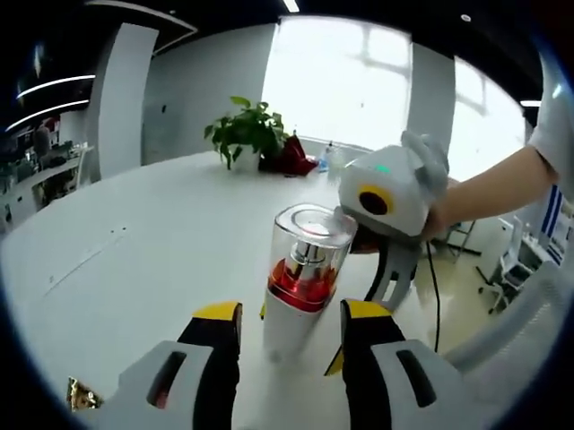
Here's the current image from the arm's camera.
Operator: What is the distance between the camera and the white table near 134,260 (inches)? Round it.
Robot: Roughly 9 inches.
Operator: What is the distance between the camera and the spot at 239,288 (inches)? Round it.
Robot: Roughly 10 inches.
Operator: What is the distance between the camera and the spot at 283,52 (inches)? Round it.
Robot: Roughly 69 inches.
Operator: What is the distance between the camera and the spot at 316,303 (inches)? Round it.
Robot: Roughly 4 inches.
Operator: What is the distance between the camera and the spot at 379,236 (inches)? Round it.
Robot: Roughly 6 inches.
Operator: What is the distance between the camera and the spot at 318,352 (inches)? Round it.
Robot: Roughly 7 inches.
